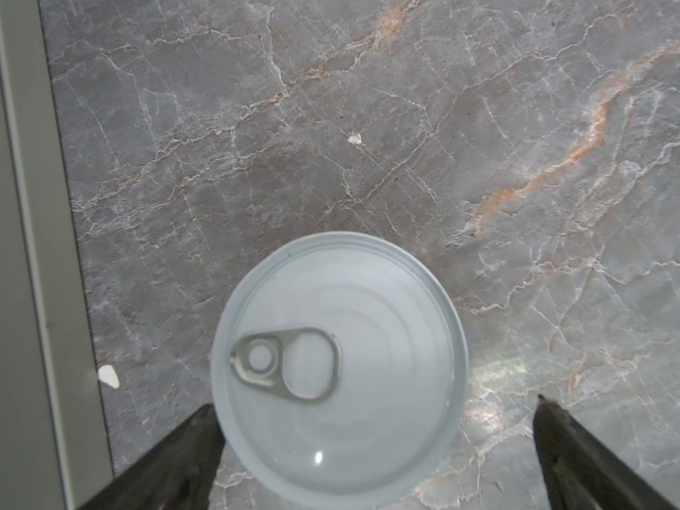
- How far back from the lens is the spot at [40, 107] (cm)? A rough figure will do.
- 17 centimetres.
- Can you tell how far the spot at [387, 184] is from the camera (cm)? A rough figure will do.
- That's 15 centimetres.
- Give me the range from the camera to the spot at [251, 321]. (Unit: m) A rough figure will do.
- The camera is 0.10 metres from the spot at [251, 321].
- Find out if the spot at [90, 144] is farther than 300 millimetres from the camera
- No.
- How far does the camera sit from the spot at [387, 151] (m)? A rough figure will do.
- About 0.15 metres from the camera.
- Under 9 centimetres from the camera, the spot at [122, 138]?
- No.
